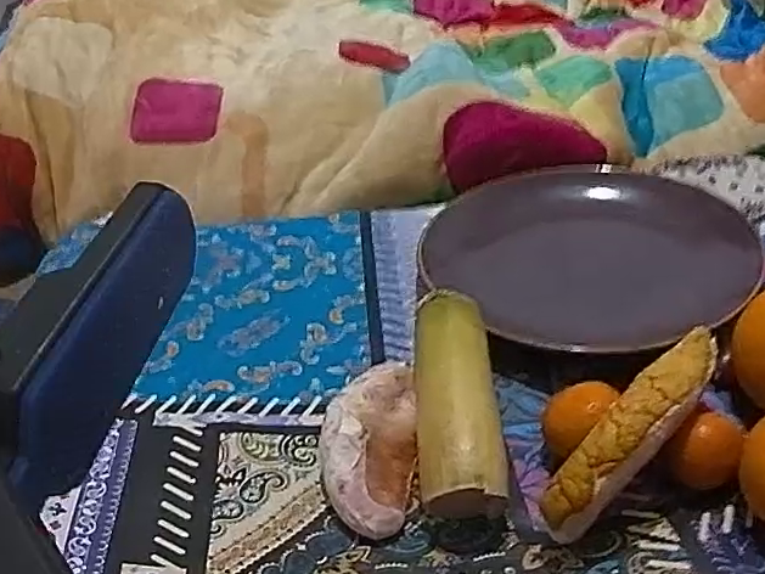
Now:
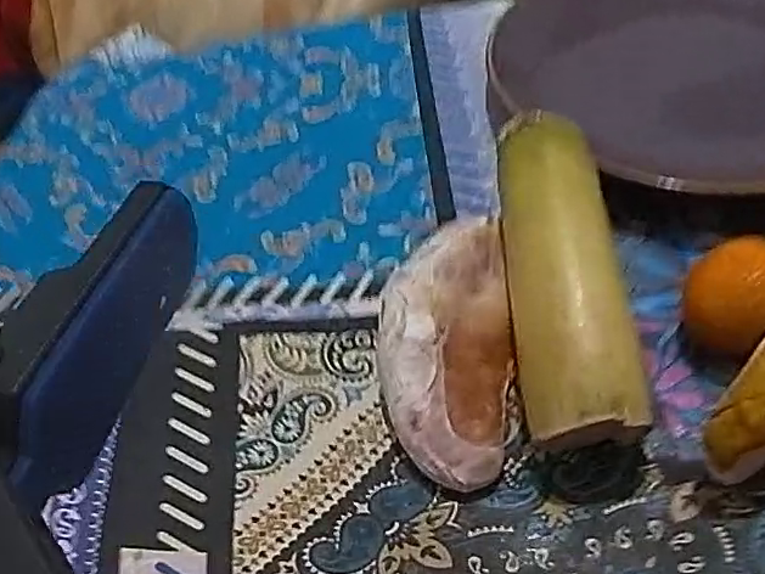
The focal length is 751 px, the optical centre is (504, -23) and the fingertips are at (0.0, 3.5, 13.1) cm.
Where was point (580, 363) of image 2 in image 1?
[456, 450]
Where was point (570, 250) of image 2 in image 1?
[458, 378]
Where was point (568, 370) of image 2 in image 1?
[448, 456]
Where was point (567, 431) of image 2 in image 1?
[443, 494]
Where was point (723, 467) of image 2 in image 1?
[554, 527]
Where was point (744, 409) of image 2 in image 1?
[566, 485]
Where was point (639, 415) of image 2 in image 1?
[496, 489]
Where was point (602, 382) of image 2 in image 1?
[470, 464]
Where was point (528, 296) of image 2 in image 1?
[426, 409]
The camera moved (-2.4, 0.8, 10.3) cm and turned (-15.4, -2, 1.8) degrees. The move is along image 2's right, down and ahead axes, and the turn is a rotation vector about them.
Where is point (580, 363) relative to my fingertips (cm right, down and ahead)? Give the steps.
Match in image 1: (456, 450)
Lens distortion: too large to triangulate
Estimated depth ~ 17.3 cm
Right of the camera ~ 1.9 cm
Down from the camera ~ 9.9 cm
Offset = (right, down, depth) - fingertips = (1.9, 9.9, 17.3) - (0.0, 3.5, 13.1) = (1.9, 6.4, 4.2) cm
Is that point where the fingertips would close? no
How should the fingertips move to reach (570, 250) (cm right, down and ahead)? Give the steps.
Match in image 1: (458, 378)
Lens distortion: too large to triangulate
Estimated depth ~ 20.5 cm
Right of the camera ~ 1.9 cm
Down from the camera ~ 7.8 cm
Offset = (right, down, depth) - fingertips = (1.9, 7.8, 20.5) - (0.0, 3.5, 13.1) = (1.9, 4.3, 7.4) cm
Is that point where the fingertips would close? no
